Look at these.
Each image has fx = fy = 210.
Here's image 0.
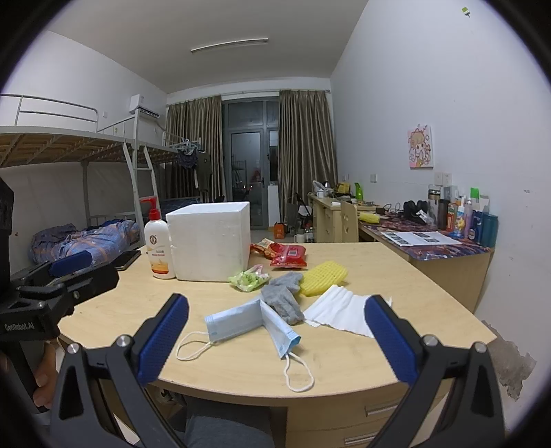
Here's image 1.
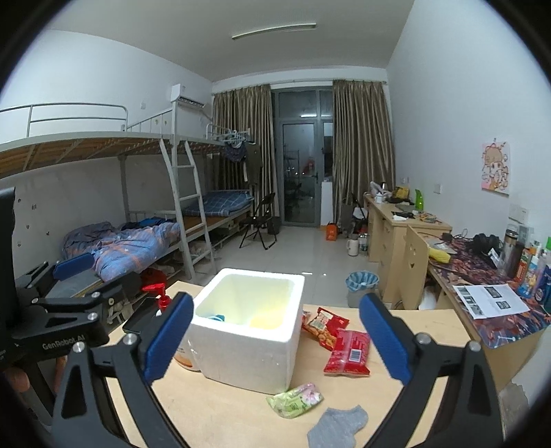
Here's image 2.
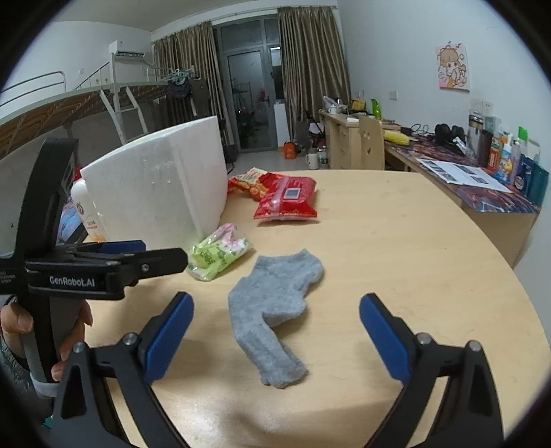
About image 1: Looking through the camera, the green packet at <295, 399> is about 10 inches away.
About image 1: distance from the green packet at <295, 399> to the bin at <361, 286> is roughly 55 inches
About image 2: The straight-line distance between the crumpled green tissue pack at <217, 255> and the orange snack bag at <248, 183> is 8 inches.
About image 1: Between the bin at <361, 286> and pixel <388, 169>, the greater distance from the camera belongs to pixel <388, 169>.
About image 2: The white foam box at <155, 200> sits 9 inches from the camera.
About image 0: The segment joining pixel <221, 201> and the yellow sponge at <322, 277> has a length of 109 inches.
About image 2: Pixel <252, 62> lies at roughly 108 inches from the camera.
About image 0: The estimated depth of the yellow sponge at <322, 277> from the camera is 17 inches.
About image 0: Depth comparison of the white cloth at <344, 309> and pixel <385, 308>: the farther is the white cloth at <344, 309>.
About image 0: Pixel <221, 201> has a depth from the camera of 118 inches.
